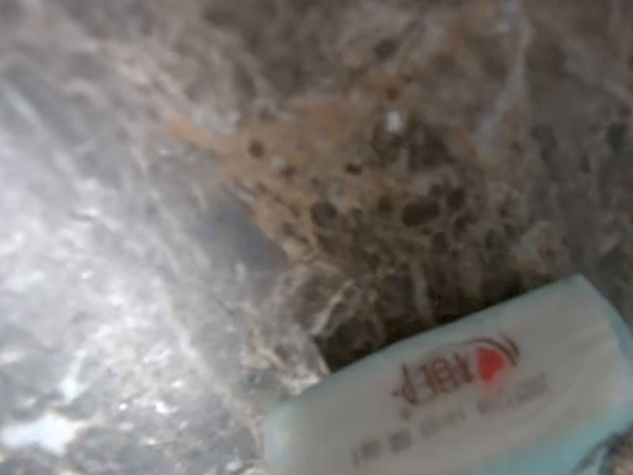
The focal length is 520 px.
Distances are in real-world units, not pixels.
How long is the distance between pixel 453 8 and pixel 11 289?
0.216 feet

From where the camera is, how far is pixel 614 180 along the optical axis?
73 millimetres

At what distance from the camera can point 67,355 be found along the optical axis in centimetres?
8.5

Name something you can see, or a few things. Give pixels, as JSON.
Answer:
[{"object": "teal-white pack", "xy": [441, 406]}]

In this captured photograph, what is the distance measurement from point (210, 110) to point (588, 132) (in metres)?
0.05

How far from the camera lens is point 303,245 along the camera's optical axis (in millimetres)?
77

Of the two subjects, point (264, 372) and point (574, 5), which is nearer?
point (574, 5)

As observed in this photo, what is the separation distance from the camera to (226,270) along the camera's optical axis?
79mm

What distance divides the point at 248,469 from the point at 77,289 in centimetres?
4.3

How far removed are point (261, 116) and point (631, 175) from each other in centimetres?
5.5

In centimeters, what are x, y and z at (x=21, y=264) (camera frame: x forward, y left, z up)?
(7.7, 3.6, -0.4)

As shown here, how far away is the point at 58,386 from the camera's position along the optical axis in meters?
0.09

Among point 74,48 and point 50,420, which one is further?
point 50,420

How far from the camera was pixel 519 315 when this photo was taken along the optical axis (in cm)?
7.7

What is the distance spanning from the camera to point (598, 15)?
0.06m

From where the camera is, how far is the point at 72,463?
9.5 cm

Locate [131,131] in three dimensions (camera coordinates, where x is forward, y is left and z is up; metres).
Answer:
(0.069, 0.020, 0.011)
